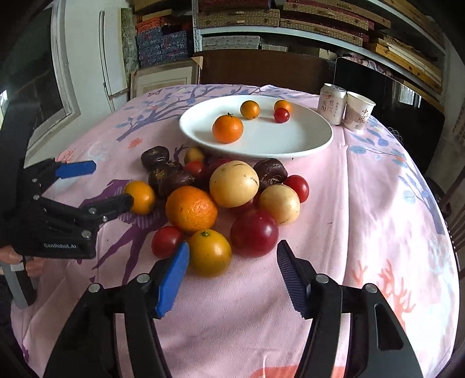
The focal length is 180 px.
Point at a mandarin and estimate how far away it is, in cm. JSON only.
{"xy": [227, 128], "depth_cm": 23.5}
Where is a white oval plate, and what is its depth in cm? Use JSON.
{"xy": [305, 140], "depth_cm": 27.2}
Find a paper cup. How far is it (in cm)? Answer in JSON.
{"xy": [358, 110], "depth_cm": 28.2}
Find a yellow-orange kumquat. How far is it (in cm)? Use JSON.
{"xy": [210, 252], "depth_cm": 12.0}
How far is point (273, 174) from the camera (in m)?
0.178
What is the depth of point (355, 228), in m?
0.159
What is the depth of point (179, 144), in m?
0.271
